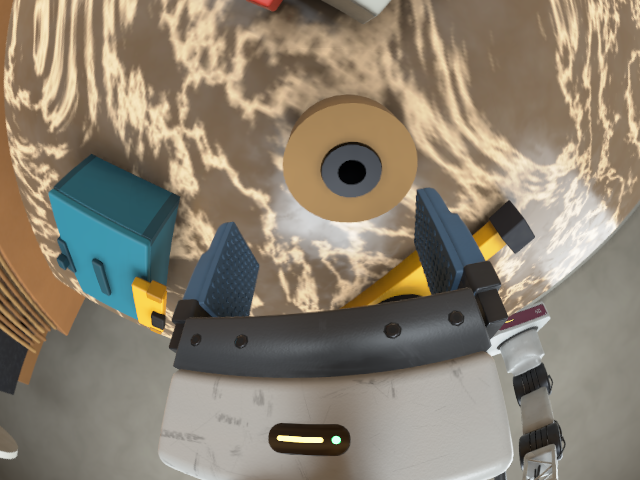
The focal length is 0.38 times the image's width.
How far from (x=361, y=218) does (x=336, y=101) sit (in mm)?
103

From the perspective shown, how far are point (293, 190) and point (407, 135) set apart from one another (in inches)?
3.91

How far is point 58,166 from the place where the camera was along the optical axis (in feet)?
0.620

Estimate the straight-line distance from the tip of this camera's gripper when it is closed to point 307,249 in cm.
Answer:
16.4

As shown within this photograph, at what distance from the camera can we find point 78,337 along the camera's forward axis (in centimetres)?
161.8

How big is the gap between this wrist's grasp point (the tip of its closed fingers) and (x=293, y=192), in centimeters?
7.8

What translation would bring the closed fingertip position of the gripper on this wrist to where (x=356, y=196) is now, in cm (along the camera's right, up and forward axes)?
(2.5, 3.1, 6.3)

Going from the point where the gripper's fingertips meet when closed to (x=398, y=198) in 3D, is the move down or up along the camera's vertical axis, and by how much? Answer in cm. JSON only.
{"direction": "up", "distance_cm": 3.1}

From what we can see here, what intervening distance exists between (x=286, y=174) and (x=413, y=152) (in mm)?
100

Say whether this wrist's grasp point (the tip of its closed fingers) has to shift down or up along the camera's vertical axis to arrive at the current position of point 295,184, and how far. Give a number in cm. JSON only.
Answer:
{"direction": "up", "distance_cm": 4.0}

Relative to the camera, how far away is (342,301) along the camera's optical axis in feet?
1.230

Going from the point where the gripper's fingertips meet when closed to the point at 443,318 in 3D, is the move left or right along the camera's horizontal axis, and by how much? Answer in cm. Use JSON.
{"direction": "right", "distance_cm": 2.8}

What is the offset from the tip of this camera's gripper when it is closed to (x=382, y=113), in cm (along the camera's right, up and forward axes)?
(3.9, 8.3, 1.8)

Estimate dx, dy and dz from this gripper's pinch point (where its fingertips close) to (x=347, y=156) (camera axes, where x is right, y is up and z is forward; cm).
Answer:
(1.6, 5.6, 3.8)

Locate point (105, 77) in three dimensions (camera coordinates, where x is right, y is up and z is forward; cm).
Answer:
(-20.9, 15.8, 13.3)

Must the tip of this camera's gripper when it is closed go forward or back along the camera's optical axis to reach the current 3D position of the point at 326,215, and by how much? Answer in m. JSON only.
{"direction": "forward", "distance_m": 0.082}

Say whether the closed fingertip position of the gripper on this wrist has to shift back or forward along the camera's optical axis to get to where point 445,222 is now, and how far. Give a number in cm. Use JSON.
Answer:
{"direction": "back", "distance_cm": 4.2}

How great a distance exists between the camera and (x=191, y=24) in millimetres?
120

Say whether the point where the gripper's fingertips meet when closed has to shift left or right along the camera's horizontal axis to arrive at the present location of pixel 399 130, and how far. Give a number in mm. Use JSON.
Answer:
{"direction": "right", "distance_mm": 53}

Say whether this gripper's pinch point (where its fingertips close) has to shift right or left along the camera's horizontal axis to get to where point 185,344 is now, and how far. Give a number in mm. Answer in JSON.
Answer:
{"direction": "left", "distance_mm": 49}
